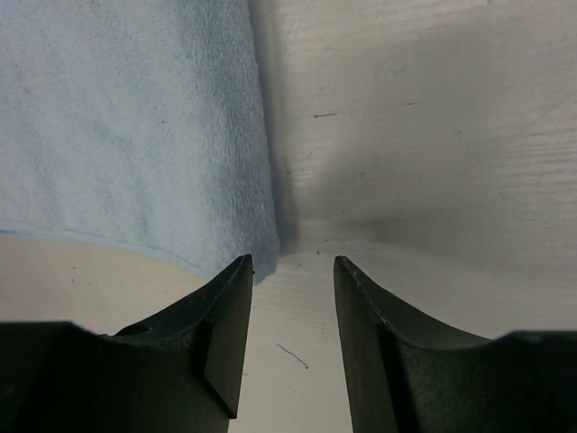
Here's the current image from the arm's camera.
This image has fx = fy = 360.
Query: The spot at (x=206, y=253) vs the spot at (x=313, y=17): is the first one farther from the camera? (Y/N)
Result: Y.
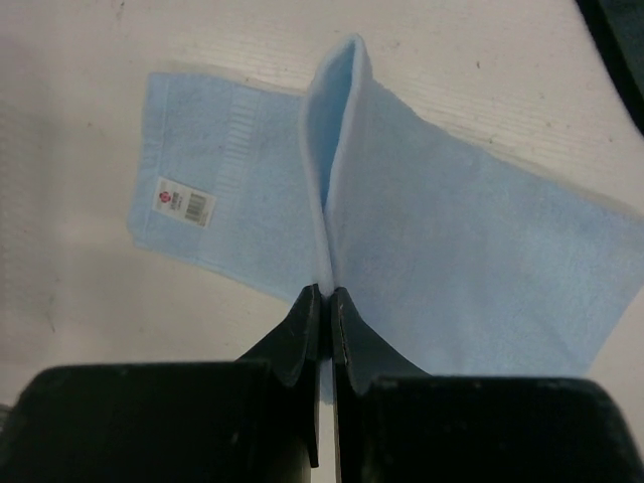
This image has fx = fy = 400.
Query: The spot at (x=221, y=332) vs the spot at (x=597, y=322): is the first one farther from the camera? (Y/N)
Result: Y.
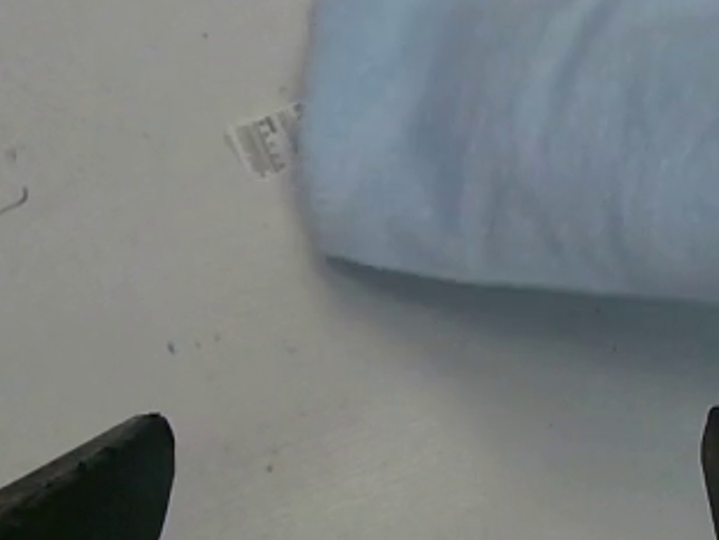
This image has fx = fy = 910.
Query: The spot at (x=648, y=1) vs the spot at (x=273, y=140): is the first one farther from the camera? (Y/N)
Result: N.
